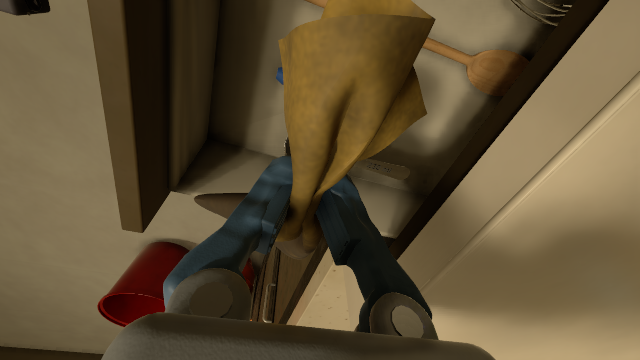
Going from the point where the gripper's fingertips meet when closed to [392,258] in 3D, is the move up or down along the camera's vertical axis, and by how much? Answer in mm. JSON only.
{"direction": "down", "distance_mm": 27}

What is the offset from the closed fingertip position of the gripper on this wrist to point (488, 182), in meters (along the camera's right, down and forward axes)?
(0.105, 0.002, 0.030)

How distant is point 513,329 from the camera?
0.22 m

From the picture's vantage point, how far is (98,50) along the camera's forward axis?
0.14m

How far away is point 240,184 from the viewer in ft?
0.98

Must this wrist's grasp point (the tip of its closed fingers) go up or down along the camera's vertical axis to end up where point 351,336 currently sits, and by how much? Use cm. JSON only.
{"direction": "down", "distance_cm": 2.9}

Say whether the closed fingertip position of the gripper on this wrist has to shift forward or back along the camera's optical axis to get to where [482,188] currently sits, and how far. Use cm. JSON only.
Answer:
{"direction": "forward", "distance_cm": 3.3}

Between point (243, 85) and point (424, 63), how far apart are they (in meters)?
0.21

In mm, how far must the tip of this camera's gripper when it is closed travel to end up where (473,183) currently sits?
110

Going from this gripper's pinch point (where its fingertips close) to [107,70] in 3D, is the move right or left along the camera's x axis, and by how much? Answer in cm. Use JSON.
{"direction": "left", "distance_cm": 11.8}

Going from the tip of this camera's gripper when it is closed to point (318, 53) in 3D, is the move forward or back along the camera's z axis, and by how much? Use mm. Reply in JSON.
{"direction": "back", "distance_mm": 47}

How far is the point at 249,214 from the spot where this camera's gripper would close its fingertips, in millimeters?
44

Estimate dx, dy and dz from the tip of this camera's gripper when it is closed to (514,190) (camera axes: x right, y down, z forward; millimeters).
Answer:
(108, 6, 13)

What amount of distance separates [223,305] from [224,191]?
239mm

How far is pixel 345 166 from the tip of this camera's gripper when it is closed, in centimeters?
3.3

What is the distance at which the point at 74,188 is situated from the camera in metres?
1.15

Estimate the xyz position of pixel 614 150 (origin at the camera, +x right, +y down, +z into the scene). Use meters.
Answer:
(0.130, -0.013, 0.114)

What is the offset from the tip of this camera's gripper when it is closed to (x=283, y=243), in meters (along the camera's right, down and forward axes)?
(-0.018, 0.042, 0.048)

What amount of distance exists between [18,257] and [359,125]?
2160 millimetres

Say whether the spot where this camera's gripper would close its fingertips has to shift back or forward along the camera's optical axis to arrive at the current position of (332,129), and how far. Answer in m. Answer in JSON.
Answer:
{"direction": "back", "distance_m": 0.038}
